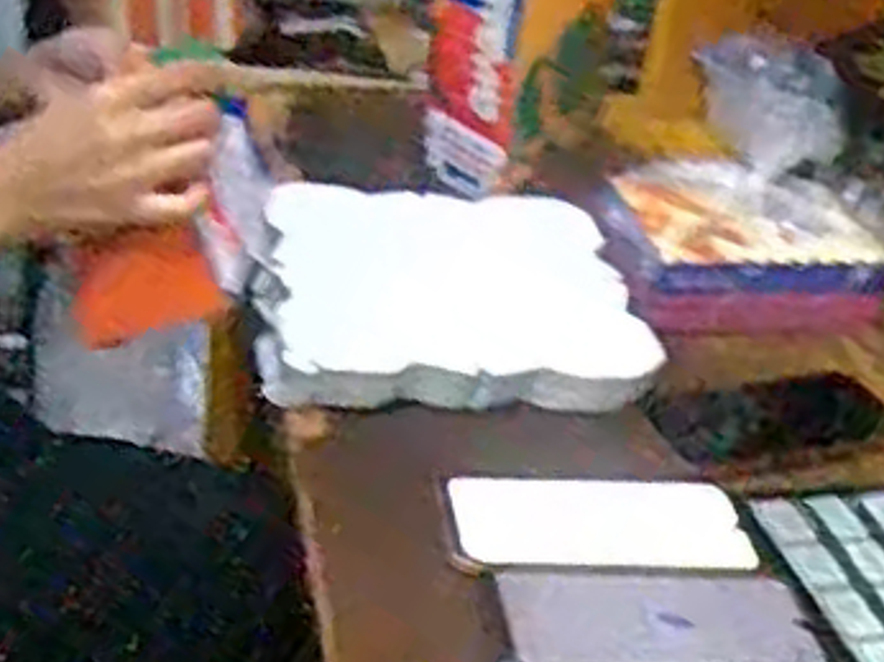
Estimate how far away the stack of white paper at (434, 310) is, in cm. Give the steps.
Edges: (257, 336), (665, 354)
True size parallel to the image plane ≈ 28.6 cm
Size in the image = √((665 − 257)² + (354 − 336)²) = 408 px
Focal length ≈ 1470 px
Depth = focal length × true size / size in the image = 1470 × 28.6 / 408 = 103.0 cm
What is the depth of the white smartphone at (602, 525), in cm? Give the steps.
Edges: (452, 527), (746, 529)
True size parallel to the image plane ≈ 16.8 cm
Size in the image = √((746 − 452)² + (529 − 527)²) = 294 px
Depth = focal length × true size / size in the image = 1470 × 16.8 / 294 = 84.0 cm
